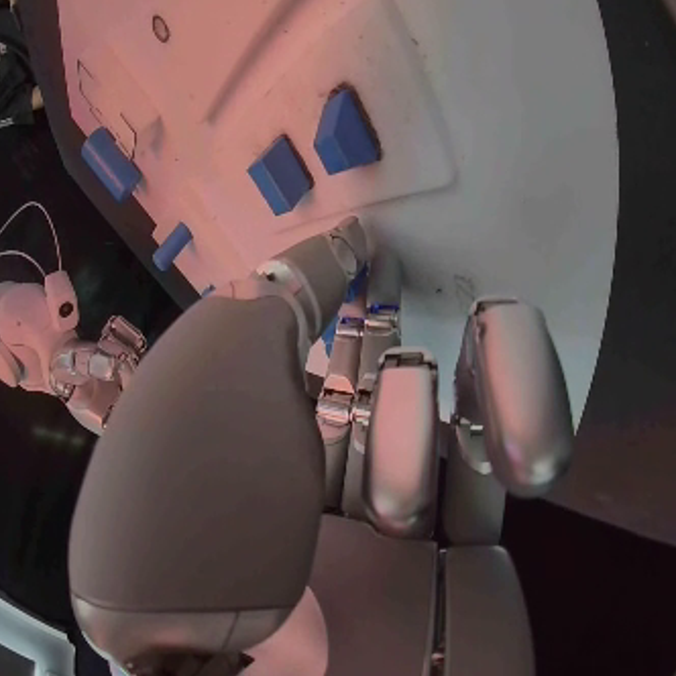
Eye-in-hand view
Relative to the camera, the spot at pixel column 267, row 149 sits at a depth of 10.8cm.
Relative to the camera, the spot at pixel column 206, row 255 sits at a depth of 25.3cm.
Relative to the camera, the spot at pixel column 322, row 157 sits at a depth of 8.6cm.
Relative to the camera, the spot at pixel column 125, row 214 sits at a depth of 35.8cm.
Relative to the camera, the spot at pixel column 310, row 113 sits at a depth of 9.7cm.
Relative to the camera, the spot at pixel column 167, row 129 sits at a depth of 14.8cm.
